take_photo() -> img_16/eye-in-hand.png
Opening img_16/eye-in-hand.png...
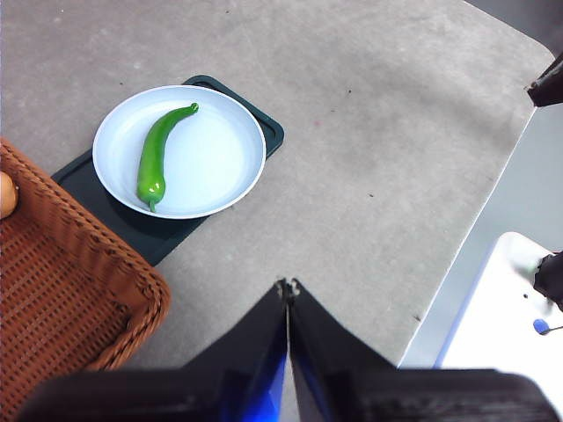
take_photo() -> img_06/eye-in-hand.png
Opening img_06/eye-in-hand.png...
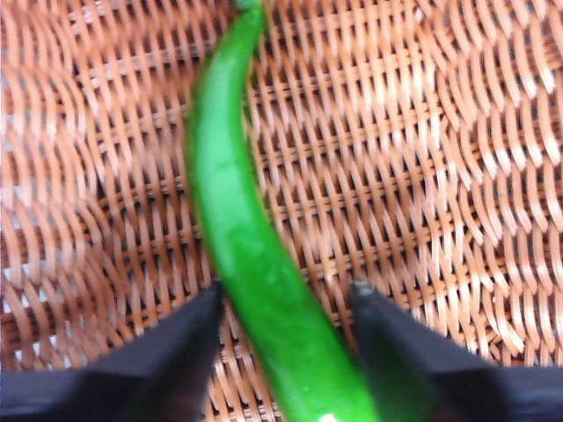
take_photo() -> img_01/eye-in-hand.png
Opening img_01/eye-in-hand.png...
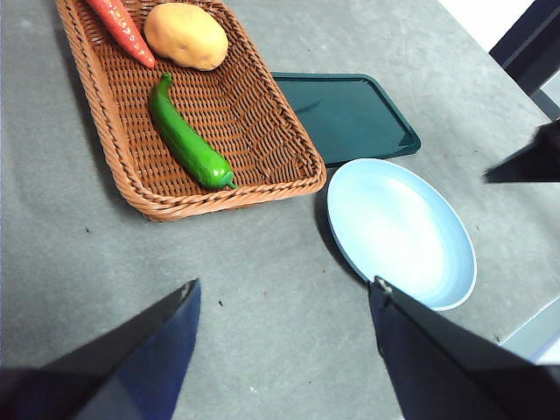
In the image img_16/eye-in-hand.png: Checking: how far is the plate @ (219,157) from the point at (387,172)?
Approx. 22.8 cm.
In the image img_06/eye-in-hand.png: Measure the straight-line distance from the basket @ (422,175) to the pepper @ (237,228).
Approx. 8.0 cm.
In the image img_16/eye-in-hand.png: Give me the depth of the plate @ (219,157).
Approx. 51.3 cm.
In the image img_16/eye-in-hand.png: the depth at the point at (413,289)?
Approx. 46.8 cm.
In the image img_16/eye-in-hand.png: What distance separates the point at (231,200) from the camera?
Approx. 46.2 cm.
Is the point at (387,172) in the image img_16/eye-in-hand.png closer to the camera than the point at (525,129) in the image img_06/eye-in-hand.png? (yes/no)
No.
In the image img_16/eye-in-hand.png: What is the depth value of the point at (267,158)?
Approx. 53.0 cm.
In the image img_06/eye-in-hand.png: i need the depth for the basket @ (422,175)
Approx. 15.8 cm.
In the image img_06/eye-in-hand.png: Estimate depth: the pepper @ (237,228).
Approx. 12.1 cm.
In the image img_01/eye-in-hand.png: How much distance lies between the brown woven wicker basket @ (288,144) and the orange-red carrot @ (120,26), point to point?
Approx. 20.3 cm.
